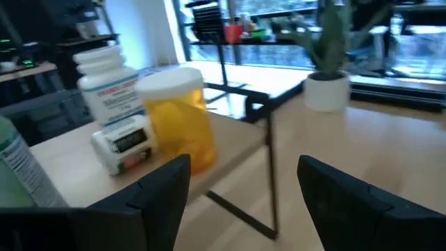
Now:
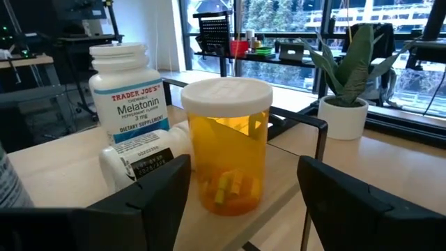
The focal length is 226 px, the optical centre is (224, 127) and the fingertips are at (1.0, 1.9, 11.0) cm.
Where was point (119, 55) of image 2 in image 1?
[99, 58]
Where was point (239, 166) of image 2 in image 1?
[193, 137]
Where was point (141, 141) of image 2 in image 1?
[121, 124]
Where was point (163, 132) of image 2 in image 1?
[139, 116]
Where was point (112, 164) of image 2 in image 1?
[99, 143]
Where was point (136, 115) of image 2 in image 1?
[121, 106]
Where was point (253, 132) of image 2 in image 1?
[196, 107]
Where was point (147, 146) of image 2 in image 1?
[126, 127]
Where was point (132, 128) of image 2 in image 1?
[119, 117]
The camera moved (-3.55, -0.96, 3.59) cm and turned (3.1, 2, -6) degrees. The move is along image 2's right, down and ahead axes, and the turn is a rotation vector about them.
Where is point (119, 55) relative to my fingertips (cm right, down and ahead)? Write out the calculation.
In image 1: (99, 58)
Lens distortion: small
Corrected for the turn = (99, 58) rotated by (-3.1, -2, 6) degrees = (98, 57)
Parallax in x = 98 - 119 = -21 px
Pixels from centre = 98 - 224 = -126 px
Depth = (focal length · move right - pixels from centre · move ahead) / parallax = (226 · (-3.55) - (-126) · 3.59) / (-21) = (-802.3 - (-452.34)) / (-21) = -349.96 / (-21) = 16.7 cm
Right of the camera = (x - centre x) · depth / focal length = (119 - 224) · 16.7 / 226 = -7.8 cm
Down from the camera = (y - centre y) · depth / focal length = (55 - 127) · 16.7 / 226 = -5.3 cm
From the fingertips = (right, down, depth) - fingertips = (-7.8, -5.3, 16.7) - (1.0, 1.9, 11.0) = (-8.8, -7.2, 5.7) cm
Between the fingers? no
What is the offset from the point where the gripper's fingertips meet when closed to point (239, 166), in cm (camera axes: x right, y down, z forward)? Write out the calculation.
In image 1: (193, 137)
Lens distortion: small
Corrected for the turn = (193, 137) rotated by (-3.1, -2, 6) degrees = (183, 146)
Parallax in x = 183 - 239 = -56 px
Pixels from centre = 183 - 224 = -41 px
Depth = (focal length · move right - pixels from centre · move ahead) / parallax = (226 · (-3.55) - (-41) · 3.59) / (-56) = (-802.3 - (-147.19)) / (-56) = -655.11 / (-56) = 11.7 cm
Right of the camera = (x - centre x) · depth / focal length = (239 - 224) · 11.7 / 226 = 0.8 cm
Down from the camera = (y - centre y) · depth / focal length = (166 - 127) · 11.7 / 226 = 2.0 cm
From the fingertips = (right, down, depth) - fingertips = (0.8, 2.0, 11.7) - (1.0, 1.9, 11.0) = (-0.2, 0.1, 0.7) cm
Between the fingers? maybe
